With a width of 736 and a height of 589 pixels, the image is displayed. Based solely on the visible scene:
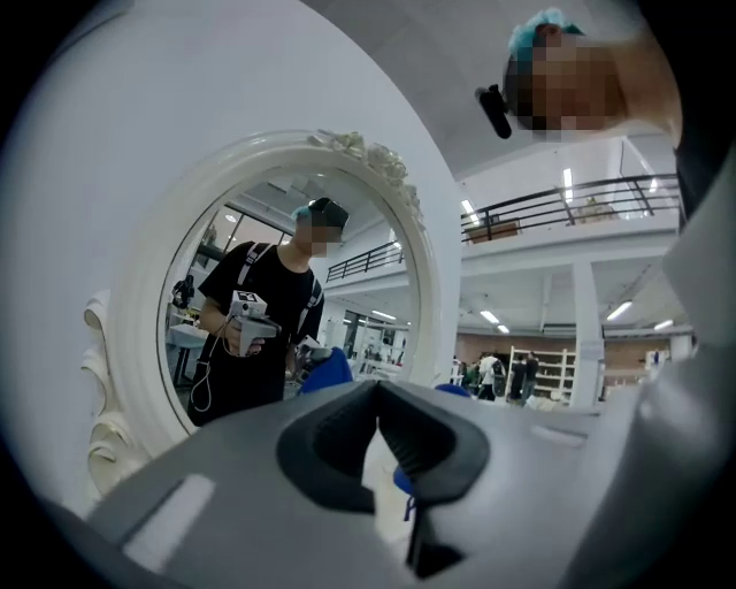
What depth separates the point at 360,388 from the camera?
0.306ft

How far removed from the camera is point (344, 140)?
23.9 centimetres

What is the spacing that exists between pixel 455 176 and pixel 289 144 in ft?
14.50

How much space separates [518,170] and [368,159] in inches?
166.48

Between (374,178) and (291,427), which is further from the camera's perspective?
(374,178)

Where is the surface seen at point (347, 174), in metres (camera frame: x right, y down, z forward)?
(-0.051, -0.235, 0.295)

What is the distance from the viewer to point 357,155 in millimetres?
265

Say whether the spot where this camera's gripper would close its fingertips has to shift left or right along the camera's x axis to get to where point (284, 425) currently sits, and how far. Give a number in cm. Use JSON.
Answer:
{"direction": "left", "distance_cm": 4.1}

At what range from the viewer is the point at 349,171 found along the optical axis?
0.951ft

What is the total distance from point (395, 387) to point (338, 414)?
38 mm

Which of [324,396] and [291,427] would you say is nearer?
[291,427]

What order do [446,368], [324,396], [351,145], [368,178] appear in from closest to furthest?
[324,396]
[351,145]
[368,178]
[446,368]

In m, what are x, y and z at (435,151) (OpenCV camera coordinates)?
(0.282, -0.669, 0.644)

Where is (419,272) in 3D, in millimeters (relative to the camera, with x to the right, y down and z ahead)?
(107, -56, 407)

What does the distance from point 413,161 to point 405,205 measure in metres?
0.28

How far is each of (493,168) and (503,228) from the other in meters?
1.72

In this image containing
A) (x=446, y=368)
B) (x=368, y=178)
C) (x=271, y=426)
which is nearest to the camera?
(x=271, y=426)

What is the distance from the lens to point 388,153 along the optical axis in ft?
0.95

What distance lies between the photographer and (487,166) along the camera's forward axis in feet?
8.97

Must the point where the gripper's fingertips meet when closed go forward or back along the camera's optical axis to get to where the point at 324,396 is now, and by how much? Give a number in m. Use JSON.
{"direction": "back", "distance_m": 0.030}

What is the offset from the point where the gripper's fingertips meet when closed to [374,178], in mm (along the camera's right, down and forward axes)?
(-8, -287, 200)

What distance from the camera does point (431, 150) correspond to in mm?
618

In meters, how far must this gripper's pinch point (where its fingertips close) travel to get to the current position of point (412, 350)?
0.31

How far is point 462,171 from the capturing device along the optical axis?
122.72 inches

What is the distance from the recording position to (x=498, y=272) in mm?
2162

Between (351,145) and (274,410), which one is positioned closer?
(274,410)

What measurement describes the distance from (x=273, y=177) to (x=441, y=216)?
0.54 meters
